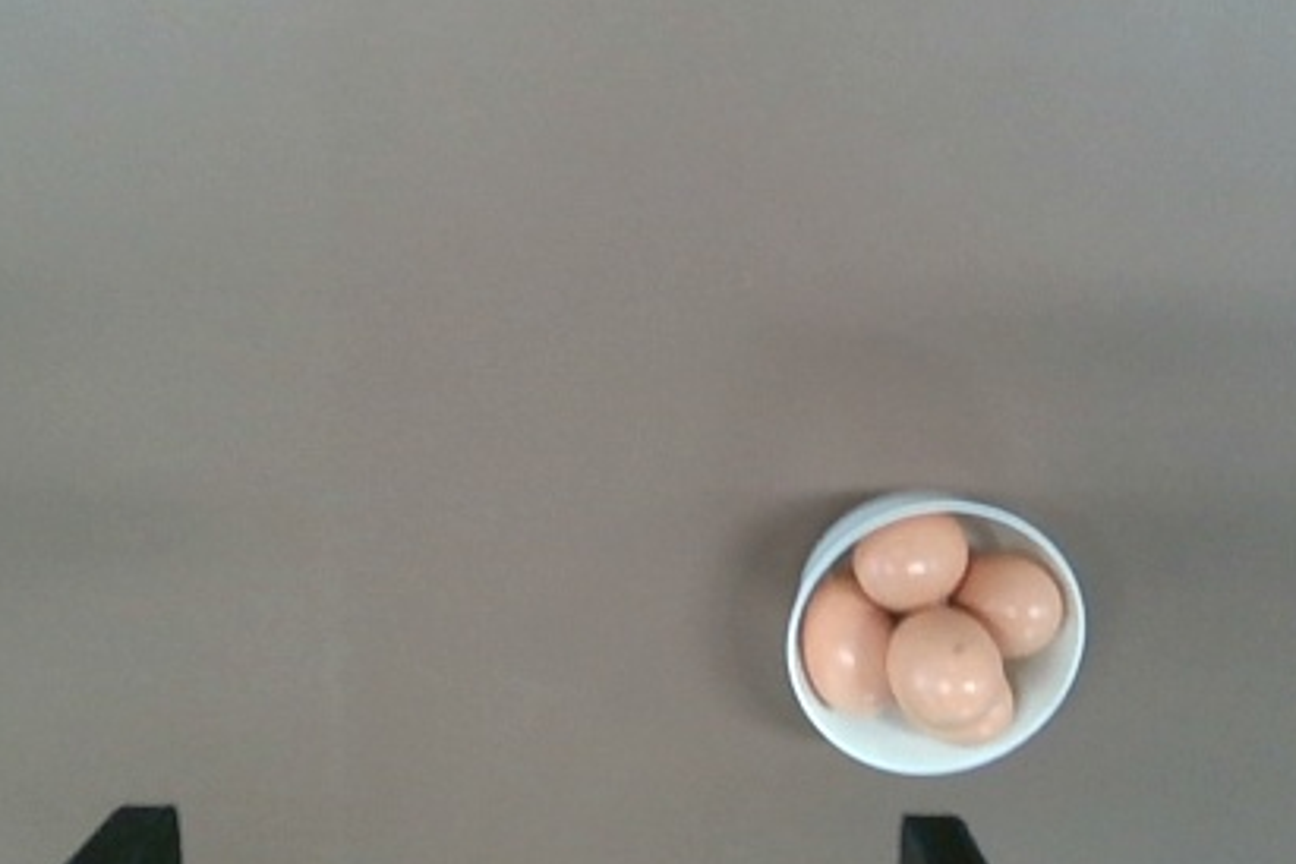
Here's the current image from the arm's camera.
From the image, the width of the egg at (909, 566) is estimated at 1.7in.
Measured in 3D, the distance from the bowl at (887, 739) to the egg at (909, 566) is 3.1in.
